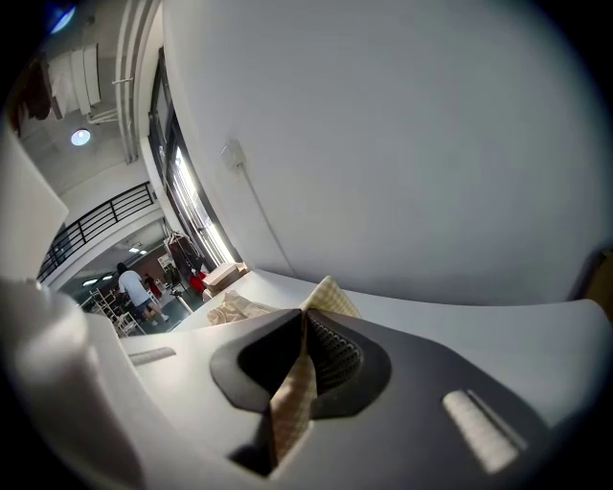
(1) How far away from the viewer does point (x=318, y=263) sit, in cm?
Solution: 47.9 cm
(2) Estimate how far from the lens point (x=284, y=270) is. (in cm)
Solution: 62.5 cm
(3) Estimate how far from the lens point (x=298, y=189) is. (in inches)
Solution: 15.3 in
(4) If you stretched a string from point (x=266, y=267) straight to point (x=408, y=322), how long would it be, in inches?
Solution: 24.8 in
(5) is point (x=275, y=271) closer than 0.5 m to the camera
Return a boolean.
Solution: False
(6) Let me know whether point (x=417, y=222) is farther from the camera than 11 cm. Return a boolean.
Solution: True
